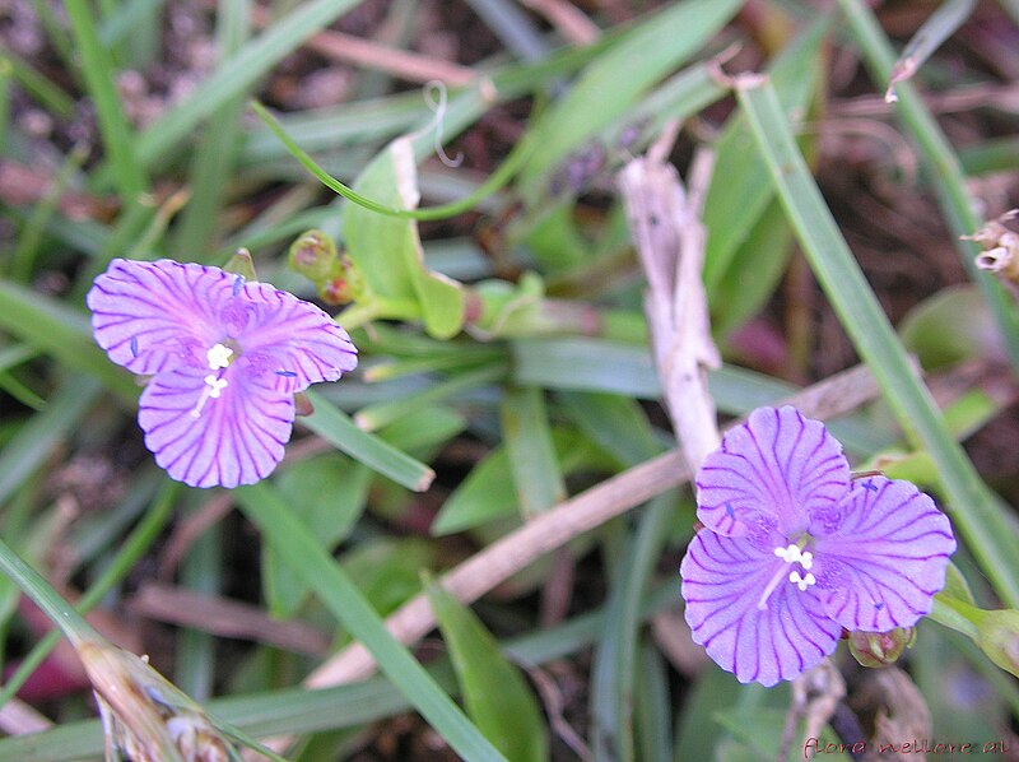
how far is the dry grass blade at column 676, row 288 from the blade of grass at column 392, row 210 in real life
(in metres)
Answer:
That's roughly 0.02 metres.
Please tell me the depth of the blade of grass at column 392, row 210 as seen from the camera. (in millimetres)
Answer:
Somewhere near 85 millimetres.
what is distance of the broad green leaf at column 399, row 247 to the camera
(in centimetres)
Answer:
Somewhere near 9 centimetres.
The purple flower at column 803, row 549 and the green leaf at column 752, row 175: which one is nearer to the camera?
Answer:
The purple flower is closest.
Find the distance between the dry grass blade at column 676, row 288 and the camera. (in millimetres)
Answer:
Approximately 97 millimetres.
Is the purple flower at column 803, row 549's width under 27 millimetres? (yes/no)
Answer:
yes
